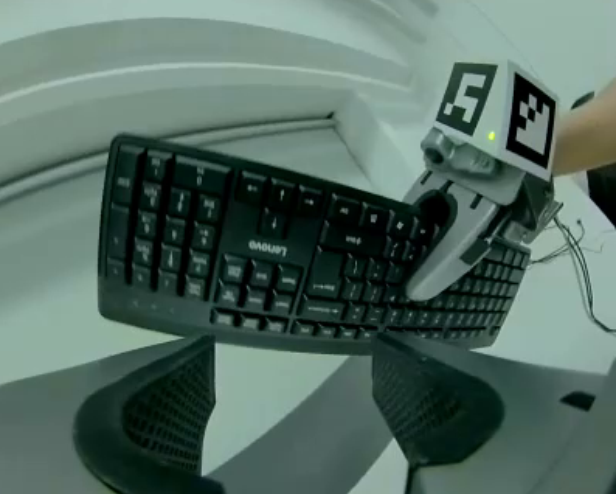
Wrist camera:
camera to the spot at (380, 401) distance pls
Give it in cm.

8.5 cm

Can you tell if the spot at (221, 244) is closer to the camera than the spot at (138, 48)? (yes/no)

Yes

From this vantage point, how far off is the spot at (481, 156) in cm?

14.6 cm

Estimate the distance between the camera and the spot at (180, 215). Give it in cm.

14.1 cm

Figure out whether the spot at (242, 317) or the spot at (194, 364) is nearer the camera.

The spot at (194, 364)

